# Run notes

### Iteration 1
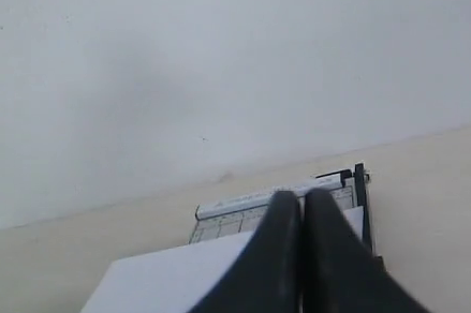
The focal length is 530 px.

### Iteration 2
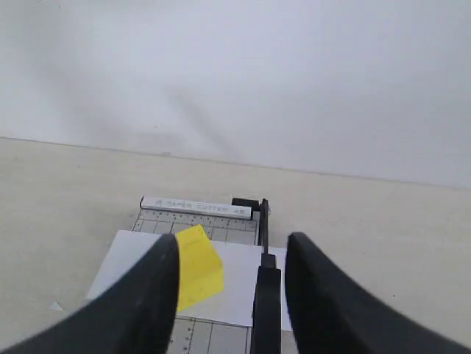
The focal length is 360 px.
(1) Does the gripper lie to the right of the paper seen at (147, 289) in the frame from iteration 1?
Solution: yes
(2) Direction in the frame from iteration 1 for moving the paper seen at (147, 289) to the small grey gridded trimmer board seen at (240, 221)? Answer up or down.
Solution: up
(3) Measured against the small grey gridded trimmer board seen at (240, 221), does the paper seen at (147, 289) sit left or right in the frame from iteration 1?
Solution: left
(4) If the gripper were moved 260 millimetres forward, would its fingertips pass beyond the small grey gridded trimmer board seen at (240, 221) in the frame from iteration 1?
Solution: no
